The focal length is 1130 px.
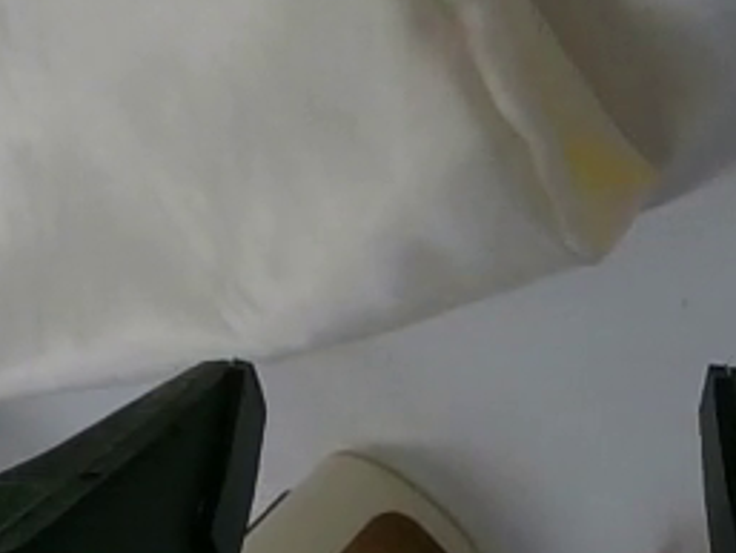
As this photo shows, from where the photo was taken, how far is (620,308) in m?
0.194

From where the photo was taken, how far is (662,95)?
160 millimetres

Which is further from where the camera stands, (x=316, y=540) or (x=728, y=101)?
(x=316, y=540)

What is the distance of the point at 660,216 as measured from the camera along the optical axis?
0.175 metres

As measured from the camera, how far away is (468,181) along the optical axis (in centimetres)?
17.7

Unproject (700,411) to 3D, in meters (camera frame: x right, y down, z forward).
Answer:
(0.054, 0.022, 0.179)

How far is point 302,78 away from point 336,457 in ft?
0.459

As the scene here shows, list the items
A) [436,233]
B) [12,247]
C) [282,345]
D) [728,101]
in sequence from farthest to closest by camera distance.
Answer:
[12,247] → [282,345] → [436,233] → [728,101]

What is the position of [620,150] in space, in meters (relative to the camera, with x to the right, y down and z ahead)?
(0.038, -0.019, 0.167)

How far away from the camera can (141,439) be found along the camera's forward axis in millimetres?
117

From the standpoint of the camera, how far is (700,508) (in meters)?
0.216

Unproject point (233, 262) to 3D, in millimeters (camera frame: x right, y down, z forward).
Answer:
(-31, -4, 270)

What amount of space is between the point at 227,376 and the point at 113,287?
0.196 m

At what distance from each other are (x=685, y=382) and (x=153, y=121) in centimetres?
13.3

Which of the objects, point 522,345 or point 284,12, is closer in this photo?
point 284,12

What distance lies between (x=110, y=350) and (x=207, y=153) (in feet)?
0.430

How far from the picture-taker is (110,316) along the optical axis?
0.346m

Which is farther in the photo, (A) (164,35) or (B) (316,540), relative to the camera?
(B) (316,540)

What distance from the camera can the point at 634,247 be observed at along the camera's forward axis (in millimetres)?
183

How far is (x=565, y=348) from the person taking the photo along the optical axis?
212 mm

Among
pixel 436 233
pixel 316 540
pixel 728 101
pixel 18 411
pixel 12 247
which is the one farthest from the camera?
pixel 18 411

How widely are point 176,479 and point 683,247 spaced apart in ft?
0.297

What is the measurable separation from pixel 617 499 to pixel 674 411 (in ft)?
0.131
